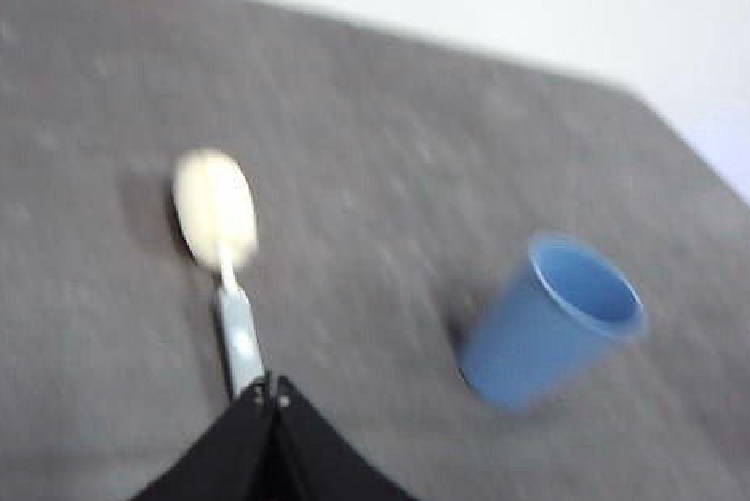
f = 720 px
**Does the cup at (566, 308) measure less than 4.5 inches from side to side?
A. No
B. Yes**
B.

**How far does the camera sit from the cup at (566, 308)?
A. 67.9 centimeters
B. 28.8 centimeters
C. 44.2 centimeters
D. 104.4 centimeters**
C.

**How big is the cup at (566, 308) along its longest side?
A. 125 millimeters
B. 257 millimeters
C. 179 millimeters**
A.

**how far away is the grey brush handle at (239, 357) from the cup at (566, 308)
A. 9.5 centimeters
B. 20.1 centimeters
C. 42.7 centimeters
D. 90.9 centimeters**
B.

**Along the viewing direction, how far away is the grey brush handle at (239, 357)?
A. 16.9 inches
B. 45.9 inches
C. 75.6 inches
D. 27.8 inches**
A.

